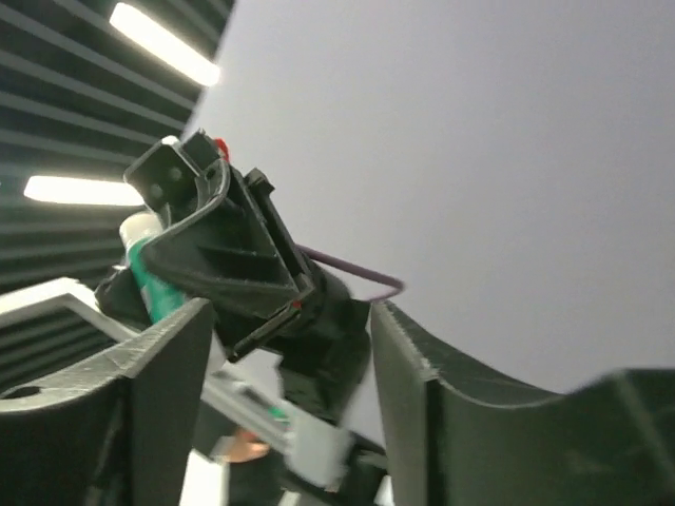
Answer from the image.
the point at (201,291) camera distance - 18 cm
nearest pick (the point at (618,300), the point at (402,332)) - the point at (402,332)
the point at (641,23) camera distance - 60 cm
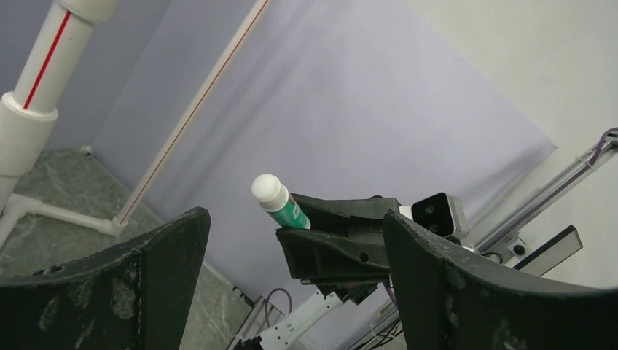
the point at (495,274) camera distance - 7 cm
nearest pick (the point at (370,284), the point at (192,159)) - the point at (370,284)
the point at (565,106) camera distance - 79 cm
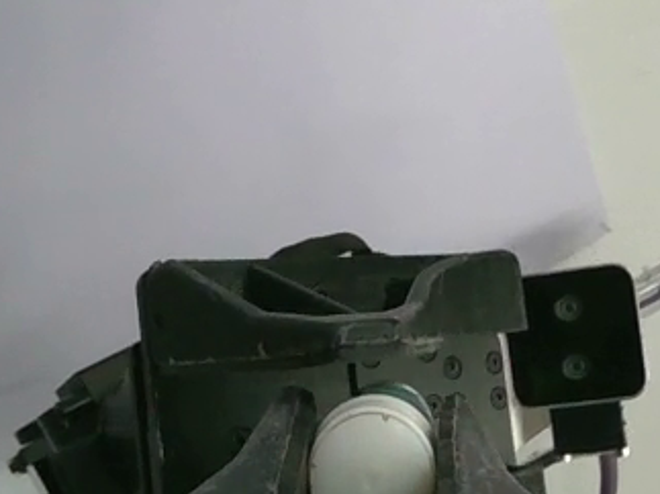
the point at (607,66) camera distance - 92 cm
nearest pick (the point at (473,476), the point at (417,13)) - the point at (473,476)
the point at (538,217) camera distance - 92 cm
